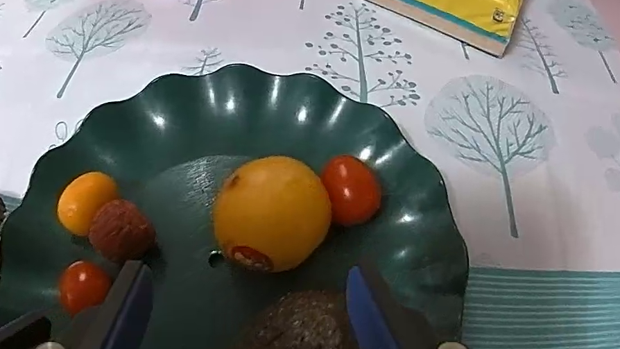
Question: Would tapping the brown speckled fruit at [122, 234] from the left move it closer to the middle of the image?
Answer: yes

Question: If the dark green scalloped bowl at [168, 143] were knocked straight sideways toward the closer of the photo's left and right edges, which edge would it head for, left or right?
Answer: left

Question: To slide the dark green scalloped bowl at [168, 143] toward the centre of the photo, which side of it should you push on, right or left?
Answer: left

